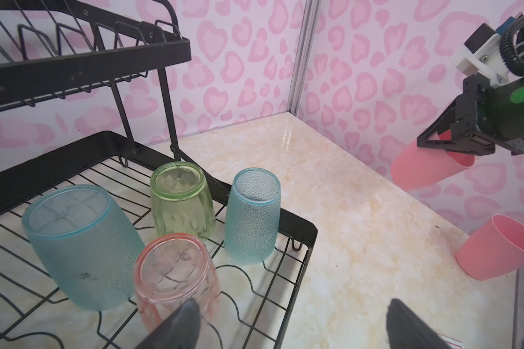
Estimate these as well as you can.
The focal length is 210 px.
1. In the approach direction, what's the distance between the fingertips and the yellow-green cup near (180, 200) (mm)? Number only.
157
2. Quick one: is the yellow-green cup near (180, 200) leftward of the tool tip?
Yes.
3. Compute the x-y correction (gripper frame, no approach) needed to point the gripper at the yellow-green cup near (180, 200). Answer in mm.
left 131; down 37
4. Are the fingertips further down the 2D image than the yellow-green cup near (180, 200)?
Yes.
